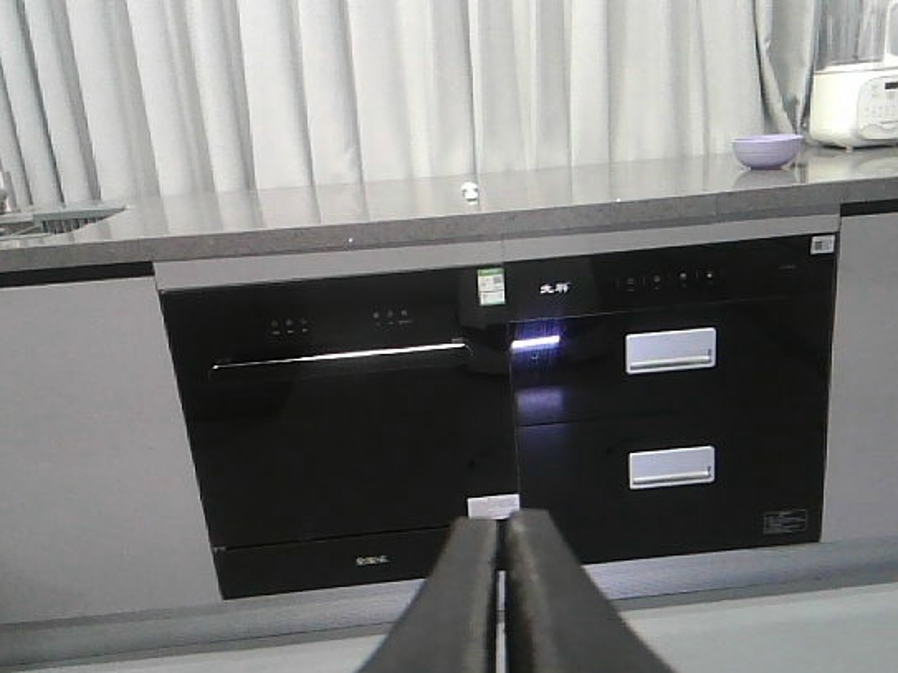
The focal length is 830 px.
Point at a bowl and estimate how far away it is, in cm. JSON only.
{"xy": [758, 149], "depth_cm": 159.2}
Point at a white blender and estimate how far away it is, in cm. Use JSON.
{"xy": [865, 78], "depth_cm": 177.5}
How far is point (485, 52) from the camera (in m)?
1.902
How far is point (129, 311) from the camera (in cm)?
140.8
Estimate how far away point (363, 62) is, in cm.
190.5
